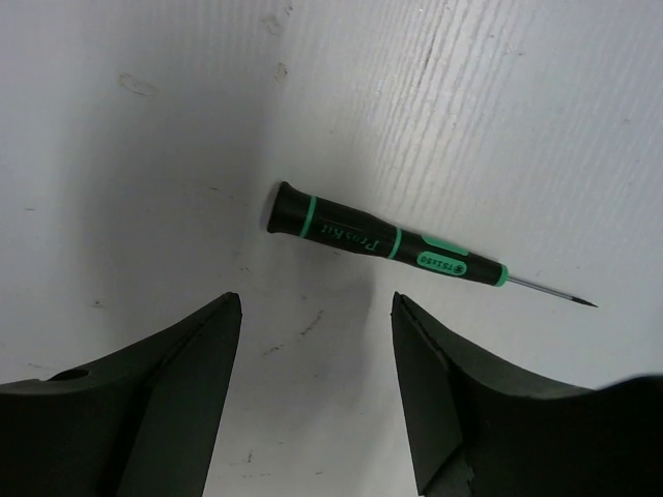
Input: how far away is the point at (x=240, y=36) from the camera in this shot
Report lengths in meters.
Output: Somewhere near 0.137 meters.
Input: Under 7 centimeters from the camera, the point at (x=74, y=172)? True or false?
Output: false
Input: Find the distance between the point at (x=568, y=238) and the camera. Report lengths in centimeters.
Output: It's roughly 16.6 centimeters from the lens.
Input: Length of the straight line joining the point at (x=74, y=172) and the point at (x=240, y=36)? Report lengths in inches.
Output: Approximately 3.2 inches.
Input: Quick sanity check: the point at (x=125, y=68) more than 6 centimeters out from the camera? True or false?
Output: true
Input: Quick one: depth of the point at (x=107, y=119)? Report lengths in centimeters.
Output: Maybe 14.6 centimeters.
